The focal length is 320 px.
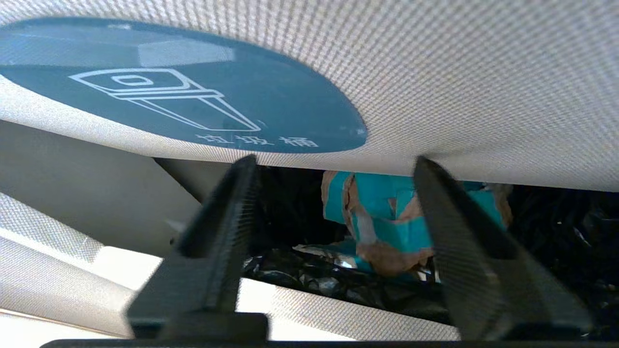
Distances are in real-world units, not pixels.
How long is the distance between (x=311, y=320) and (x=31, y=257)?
8.30 inches

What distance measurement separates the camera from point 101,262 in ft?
0.718

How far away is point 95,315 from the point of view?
26.5cm

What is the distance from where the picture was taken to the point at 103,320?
0.272m

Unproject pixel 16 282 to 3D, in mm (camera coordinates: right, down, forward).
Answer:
(-203, 73, 216)

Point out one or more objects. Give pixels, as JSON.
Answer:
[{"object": "black bin liner", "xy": [299, 280]}, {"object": "torn turquoise-and-tan wrapper strip", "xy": [386, 217]}, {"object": "thinner teal-and-silver scrap", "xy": [329, 255]}]

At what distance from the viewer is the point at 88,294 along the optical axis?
0.260 m

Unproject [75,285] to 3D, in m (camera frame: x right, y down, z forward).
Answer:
(-0.188, 0.086, 0.249)

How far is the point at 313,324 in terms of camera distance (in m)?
0.152

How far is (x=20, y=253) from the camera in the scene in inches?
8.49

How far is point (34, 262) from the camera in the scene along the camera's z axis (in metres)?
0.224

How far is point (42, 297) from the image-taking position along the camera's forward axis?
0.757 feet

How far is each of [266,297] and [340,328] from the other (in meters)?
0.042
